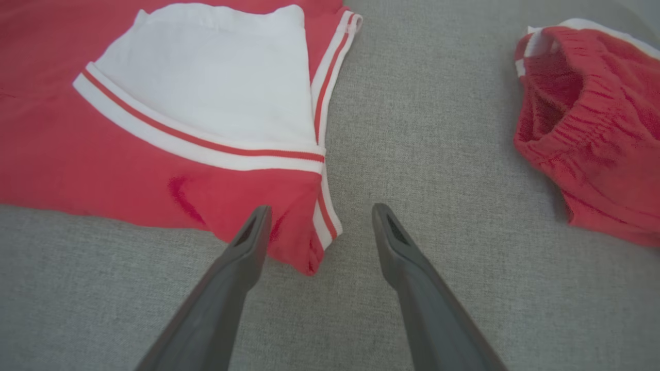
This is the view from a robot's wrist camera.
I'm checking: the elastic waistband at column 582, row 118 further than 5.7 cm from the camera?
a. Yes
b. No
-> a. Yes
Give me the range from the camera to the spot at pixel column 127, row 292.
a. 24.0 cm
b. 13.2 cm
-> b. 13.2 cm
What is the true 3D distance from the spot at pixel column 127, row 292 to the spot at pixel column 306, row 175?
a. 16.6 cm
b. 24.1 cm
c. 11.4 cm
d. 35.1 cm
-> c. 11.4 cm
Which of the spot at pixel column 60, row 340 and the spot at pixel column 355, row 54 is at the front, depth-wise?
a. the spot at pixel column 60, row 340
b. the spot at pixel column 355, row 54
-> a. the spot at pixel column 60, row 340
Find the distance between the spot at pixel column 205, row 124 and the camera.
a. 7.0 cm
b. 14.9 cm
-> b. 14.9 cm
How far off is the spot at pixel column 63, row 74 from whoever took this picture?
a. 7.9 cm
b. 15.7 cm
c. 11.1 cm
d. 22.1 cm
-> b. 15.7 cm
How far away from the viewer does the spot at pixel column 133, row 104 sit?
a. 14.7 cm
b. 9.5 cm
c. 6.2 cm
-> a. 14.7 cm
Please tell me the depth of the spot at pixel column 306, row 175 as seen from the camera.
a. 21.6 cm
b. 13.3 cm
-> b. 13.3 cm
